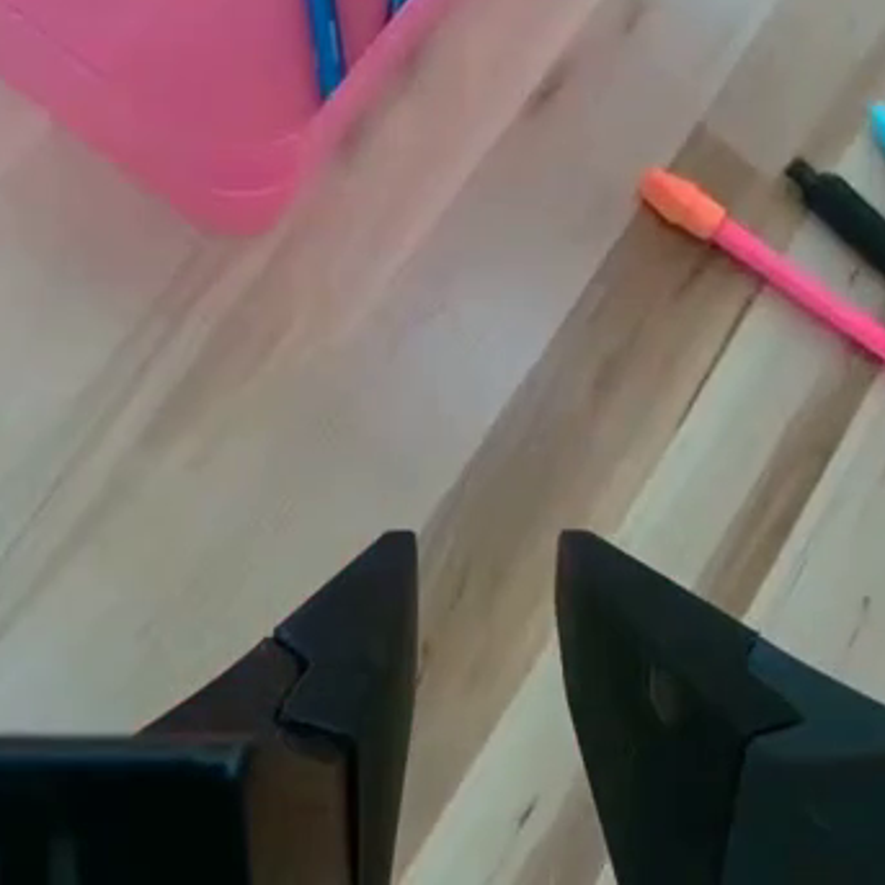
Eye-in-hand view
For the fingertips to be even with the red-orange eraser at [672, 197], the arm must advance 14.6 centimeters.
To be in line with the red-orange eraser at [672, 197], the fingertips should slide 5.9 centimeters right.
